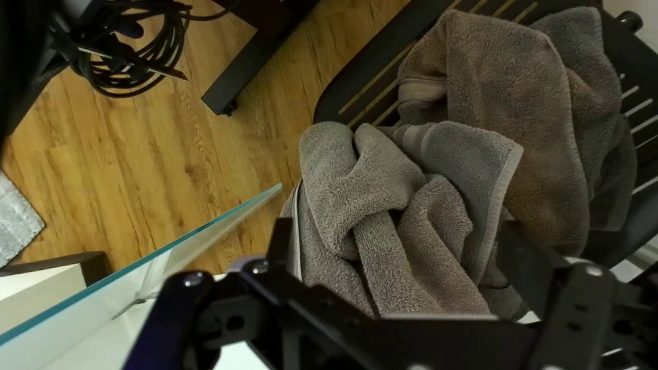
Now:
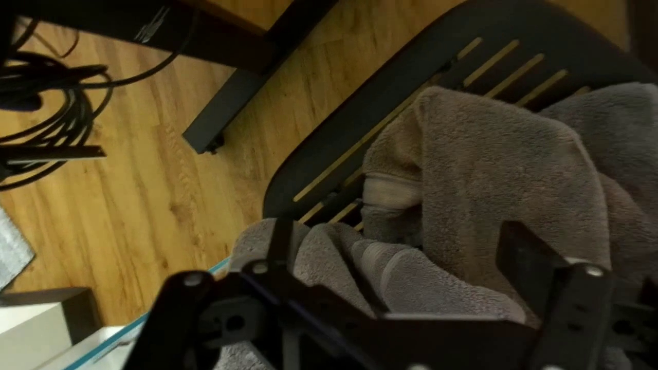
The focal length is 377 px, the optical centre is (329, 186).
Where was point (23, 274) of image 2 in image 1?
[33, 244]
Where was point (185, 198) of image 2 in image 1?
[200, 159]
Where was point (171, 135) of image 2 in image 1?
[187, 102]
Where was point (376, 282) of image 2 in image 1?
[417, 148]
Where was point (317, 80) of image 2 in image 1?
[323, 47]
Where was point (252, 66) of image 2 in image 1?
[272, 29]
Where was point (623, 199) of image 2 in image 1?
[579, 80]
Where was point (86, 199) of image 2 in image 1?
[100, 166]
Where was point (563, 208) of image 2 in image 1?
[542, 85]
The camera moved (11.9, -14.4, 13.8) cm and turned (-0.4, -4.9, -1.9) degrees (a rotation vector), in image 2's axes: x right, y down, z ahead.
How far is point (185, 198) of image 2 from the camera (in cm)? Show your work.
In image 1: (200, 159)
Lens distortion: small
Corrected for the turn = (200, 159) rotated by (0.4, 4.9, 1.9) degrees = (236, 153)
Disparity in x = 236 - 185 = 51 px
Pixels from centre = 236 - 329 = -93 px
Depth = (focal length * move right - pixels from centre * move ahead) / disparity = (377 * 11.9 - (-93) * 13.8) / 51 = (4486.3 - (-1283.4)) / 51 = 5769.7 / 51 = 113.1 cm
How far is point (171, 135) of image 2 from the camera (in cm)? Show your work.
In image 1: (187, 102)
Lens distortion: small
Corrected for the turn = (187, 102) rotated by (0.4, 4.9, 1.9) degrees = (225, 98)
Disparity in x = 225 - 171 = 54 px
Pixels from centre = 225 - 329 = -104 px
Depth = (focal length * move right - pixels from centre * move ahead) / disparity = (377 * 11.9 - (-104) * 13.8) / 54 = (4486.3 - (-1435.2)) / 54 = 5921.5 / 54 = 109.7 cm
